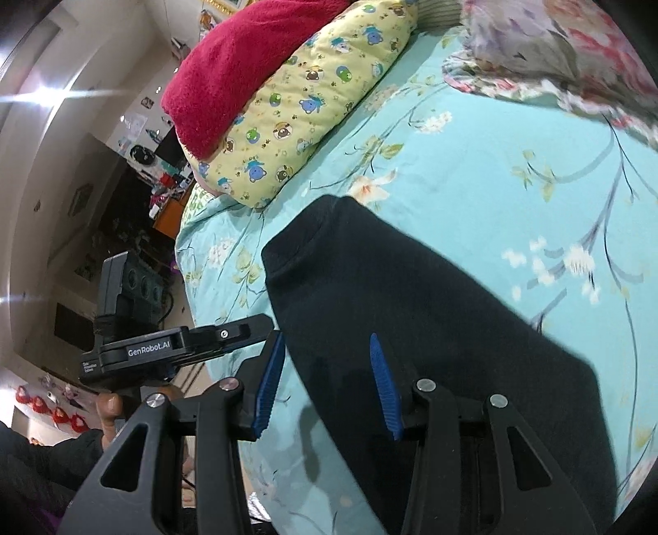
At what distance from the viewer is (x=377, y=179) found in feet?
0.857

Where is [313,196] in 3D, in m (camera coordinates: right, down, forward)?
(-0.018, -0.099, 0.327)

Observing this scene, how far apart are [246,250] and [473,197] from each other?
32.6cm

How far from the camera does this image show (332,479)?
0.512 feet

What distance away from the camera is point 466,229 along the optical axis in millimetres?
174

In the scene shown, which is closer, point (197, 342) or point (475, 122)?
point (197, 342)

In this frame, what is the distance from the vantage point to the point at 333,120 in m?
0.350

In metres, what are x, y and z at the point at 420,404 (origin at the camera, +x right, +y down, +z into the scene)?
(0.030, 0.042, 0.068)

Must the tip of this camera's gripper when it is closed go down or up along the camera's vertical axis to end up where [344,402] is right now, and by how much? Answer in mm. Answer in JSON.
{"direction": "down", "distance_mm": 62}

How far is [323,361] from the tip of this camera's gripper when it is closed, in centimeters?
7.5

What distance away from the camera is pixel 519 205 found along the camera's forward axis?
14.7 centimetres

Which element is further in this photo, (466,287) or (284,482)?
(284,482)

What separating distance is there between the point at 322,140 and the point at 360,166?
0.152 m

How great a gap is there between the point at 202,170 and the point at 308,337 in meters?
0.353

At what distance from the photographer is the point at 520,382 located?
0.098 metres

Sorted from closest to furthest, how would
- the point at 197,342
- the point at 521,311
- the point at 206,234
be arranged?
the point at 521,311 < the point at 197,342 < the point at 206,234

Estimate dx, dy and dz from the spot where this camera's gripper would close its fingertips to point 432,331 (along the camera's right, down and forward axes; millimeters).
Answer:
(69, 4, 25)

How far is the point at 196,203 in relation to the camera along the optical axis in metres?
0.593

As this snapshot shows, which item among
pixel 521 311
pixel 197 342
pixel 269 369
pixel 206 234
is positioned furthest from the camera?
pixel 206 234

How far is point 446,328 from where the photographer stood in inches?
5.82

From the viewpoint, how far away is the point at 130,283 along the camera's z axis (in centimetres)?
16.8

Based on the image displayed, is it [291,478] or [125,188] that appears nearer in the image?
[291,478]

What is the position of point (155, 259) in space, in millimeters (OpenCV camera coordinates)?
(-3258, -225, 4030)

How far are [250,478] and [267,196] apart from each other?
0.405m

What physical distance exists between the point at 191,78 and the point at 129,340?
0.427m

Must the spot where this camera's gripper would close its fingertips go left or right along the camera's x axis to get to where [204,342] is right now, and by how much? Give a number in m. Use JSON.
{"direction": "left", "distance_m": 0.087}

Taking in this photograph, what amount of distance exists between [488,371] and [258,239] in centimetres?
34.7
